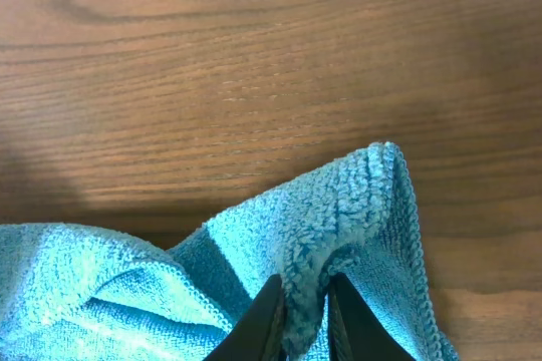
> So if I just push forward from here, do I pass within 50 mm of the cloth seen at (97, 296)?
[A] Yes [B] No
B
> Robot, how far forward along the gripper's pointing direction is the cloth seen at (97, 296) from your fingertips?
[A] 52 mm [B] 96 mm [C] 28 mm [D] 177 mm
A
